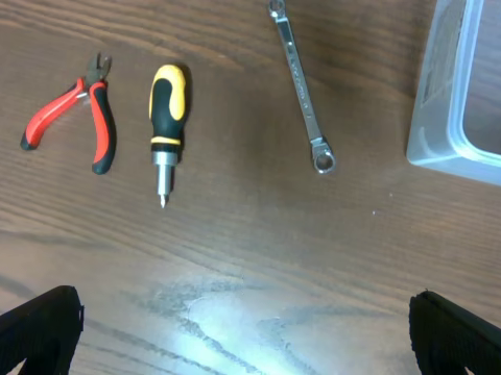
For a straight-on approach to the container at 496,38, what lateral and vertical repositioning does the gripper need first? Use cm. Right: 22.1 cm / up: 6.1 cm
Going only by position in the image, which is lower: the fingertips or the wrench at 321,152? The fingertips
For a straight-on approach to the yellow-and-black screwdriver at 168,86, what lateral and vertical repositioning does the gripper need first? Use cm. Left: 6.4 cm / up: 2.4 cm
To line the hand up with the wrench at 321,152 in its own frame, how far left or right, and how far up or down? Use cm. Right: 6.5 cm / down: 2.8 cm
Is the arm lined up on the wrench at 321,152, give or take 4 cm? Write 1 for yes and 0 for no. 0
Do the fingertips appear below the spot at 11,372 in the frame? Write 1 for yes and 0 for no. 0
